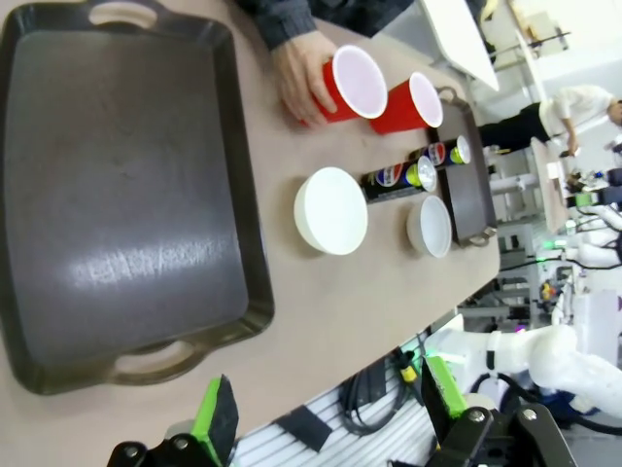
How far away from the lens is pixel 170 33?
14.04 inches

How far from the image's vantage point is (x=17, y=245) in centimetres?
23.7

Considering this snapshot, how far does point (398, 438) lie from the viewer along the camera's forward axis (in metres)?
0.80

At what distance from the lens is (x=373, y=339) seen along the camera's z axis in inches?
21.38

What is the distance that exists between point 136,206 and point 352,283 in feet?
1.07

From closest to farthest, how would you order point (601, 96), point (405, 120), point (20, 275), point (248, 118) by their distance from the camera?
1. point (20, 275)
2. point (248, 118)
3. point (405, 120)
4. point (601, 96)

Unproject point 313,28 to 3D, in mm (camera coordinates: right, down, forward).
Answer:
(4, -276, 408)

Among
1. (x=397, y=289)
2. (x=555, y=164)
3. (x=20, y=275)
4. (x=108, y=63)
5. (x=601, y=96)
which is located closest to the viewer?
(x=20, y=275)

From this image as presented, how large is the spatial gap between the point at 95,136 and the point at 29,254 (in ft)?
0.43

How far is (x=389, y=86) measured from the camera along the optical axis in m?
0.66

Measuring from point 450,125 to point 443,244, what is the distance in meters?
0.38

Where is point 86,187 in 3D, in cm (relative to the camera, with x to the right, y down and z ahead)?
(-21.4, -4.9, 28.9)

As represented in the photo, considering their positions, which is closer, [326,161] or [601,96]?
[326,161]

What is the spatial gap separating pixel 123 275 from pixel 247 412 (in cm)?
21.2

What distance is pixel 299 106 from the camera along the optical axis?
0.44m

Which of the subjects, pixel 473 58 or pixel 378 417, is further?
pixel 473 58

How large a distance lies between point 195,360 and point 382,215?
39.4 centimetres

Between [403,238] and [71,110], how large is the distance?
554 mm

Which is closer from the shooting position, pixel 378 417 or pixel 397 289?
pixel 397 289

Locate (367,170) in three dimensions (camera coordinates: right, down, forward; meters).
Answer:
(0.096, -0.114, 0.579)

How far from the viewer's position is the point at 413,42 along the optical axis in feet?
8.53

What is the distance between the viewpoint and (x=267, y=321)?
38.7 cm

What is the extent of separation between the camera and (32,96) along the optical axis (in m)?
0.25
